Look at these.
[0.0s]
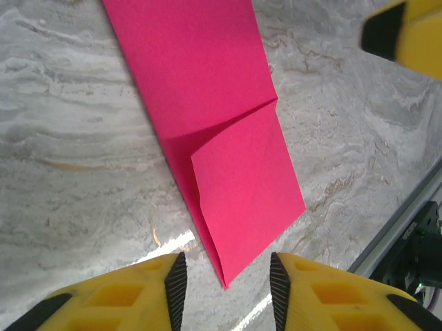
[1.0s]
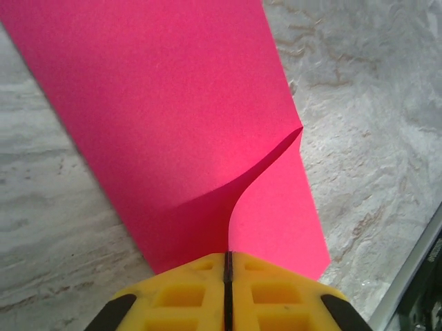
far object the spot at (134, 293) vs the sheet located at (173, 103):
The sheet located at (173, 103).
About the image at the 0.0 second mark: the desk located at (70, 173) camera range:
12 centimeters.
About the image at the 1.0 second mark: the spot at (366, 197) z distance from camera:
20 centimeters.
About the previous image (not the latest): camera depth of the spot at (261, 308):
19 centimeters.
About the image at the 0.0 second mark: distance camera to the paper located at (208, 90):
16 centimeters.
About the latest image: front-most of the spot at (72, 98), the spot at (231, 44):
The spot at (72, 98).
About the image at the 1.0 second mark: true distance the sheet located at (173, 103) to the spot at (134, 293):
6 centimeters.
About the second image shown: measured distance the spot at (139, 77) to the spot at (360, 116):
15 centimeters.
